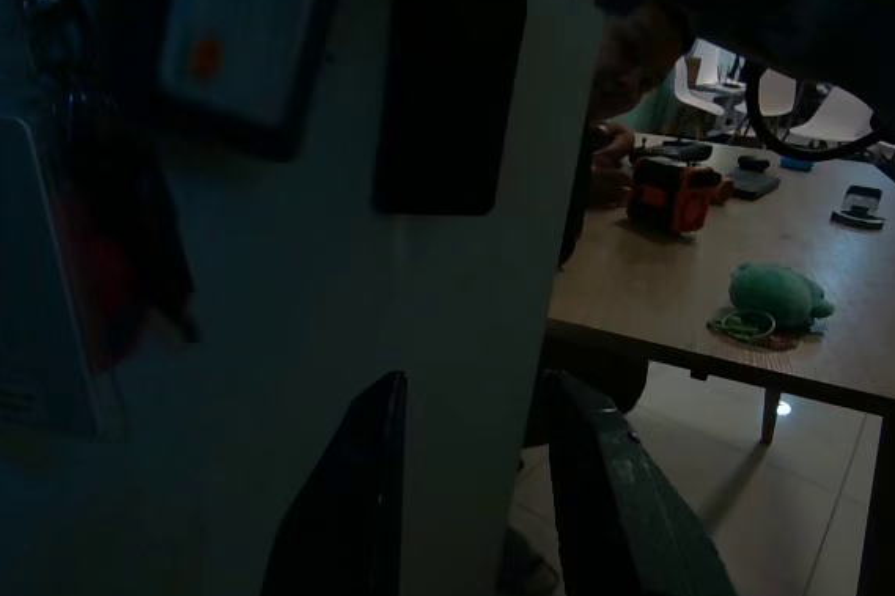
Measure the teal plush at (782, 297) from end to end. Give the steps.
Real size ≈ 8.5 cm
Endpoints: (733, 272), (819, 317)
Apparent size = √((819 − 733)² + (317 − 272)²) = 97 px
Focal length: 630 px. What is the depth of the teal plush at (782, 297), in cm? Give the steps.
Depth = focal length × real size ÷ apparent size = 630 × 8.5 ÷ 97 = 55.2 cm
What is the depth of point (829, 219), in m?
0.897
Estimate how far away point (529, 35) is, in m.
0.350
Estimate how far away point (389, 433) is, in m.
0.089
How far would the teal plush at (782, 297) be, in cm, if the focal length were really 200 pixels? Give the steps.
Depth = focal length × real size ÷ apparent size = 200 × 8.5 ÷ 97 = 17.5 cm
